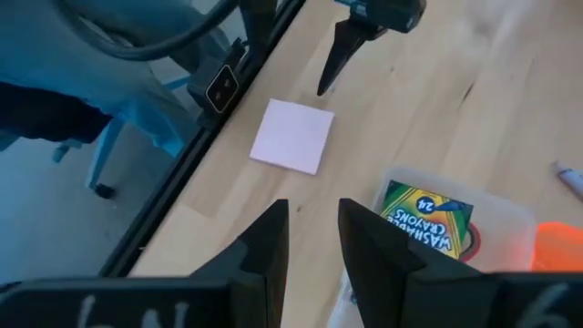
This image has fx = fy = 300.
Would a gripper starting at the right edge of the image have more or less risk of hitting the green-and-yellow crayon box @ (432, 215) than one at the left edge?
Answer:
more
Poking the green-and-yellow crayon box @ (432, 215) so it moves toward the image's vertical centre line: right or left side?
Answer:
right
